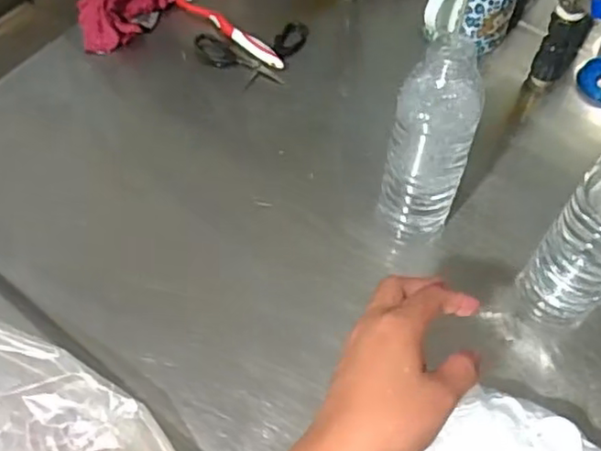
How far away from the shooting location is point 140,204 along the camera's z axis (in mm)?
606

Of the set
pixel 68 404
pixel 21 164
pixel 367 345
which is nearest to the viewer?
pixel 367 345

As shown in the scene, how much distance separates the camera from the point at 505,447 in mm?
444

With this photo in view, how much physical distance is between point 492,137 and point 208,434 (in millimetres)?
475

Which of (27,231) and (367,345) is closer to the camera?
(367,345)

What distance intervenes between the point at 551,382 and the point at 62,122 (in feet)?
1.70

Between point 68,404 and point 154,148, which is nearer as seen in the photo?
point 68,404

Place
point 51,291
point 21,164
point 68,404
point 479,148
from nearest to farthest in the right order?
1. point 68,404
2. point 51,291
3. point 21,164
4. point 479,148

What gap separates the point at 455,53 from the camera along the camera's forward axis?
0.42 m

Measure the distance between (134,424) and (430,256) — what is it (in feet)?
0.94

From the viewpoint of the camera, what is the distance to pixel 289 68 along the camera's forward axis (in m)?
0.69

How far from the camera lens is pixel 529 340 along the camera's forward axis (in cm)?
52.8

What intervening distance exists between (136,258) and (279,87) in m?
0.23

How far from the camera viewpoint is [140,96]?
2.186 ft

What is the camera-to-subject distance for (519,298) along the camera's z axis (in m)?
0.55

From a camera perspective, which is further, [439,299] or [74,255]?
[74,255]

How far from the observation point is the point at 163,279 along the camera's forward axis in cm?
57.3

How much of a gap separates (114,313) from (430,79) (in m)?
0.33

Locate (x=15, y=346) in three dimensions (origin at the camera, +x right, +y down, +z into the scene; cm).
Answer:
(-22.0, 9.3, 49.3)

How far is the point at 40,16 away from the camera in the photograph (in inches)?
50.63

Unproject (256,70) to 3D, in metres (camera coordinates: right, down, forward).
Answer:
(-0.047, -0.166, 0.684)

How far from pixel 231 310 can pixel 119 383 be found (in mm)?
112

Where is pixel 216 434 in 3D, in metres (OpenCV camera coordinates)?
(-0.064, 0.159, 0.488)
